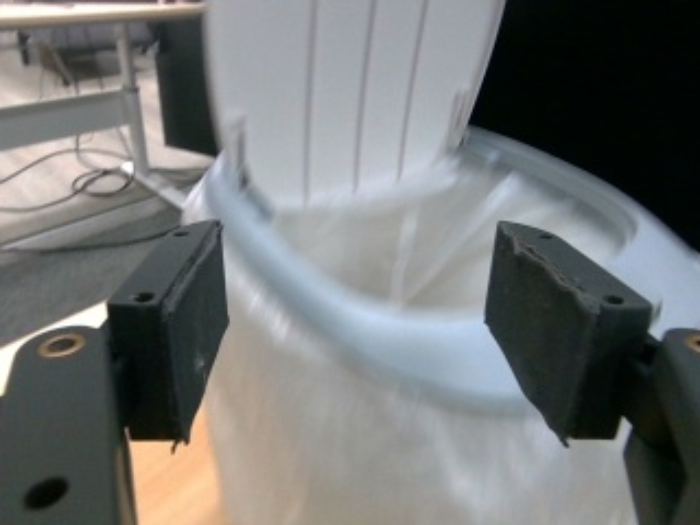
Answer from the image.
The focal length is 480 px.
[request] Compare the spot at (31, 193) with the spot at (624, 375): which one is closer to the camera? Answer in a sentence.
[reply] It's the spot at (624, 375).
[request] Which is farther from the spot the photo was taken from, the spot at (698, 307) or the spot at (18, 165)? Tell me briefly.
[reply] The spot at (18, 165), I'd say.
[request] Let me know how far beyond the spot at (73, 267) the spot at (165, 130) sits along the viewing direction. Tell me briefly.
[reply] 0.55 m more distance.
[request] Camera-to-spot at (112, 193) range? Tell me briefly.
[reply] Approximately 1.86 m.
